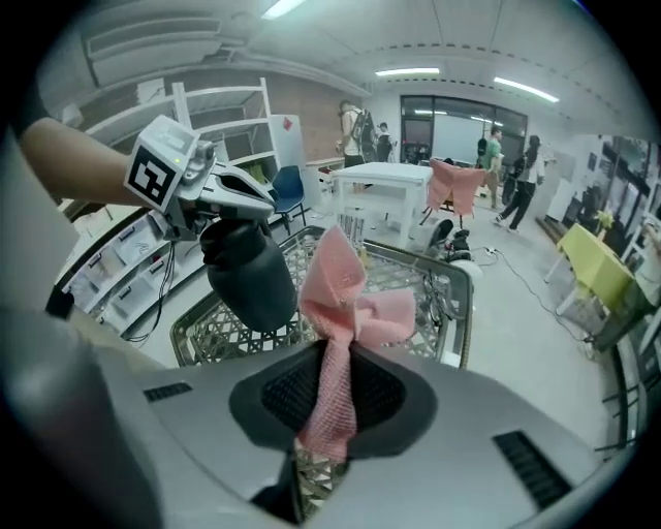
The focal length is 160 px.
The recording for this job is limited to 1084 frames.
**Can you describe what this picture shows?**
A wide-angle view of a busy indoor workspace where a gripper holds a pink cloth above a basket, a hand-worn device is beside a dark container, and people stand in the background.

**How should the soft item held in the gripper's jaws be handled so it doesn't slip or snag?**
grip a bunched fold and lift slowly

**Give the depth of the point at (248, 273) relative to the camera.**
approximately 20.5 centimetres

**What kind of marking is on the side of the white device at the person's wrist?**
a black-and-white square fiducial marker

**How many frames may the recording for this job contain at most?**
The recording may contain at most 1084 frames.

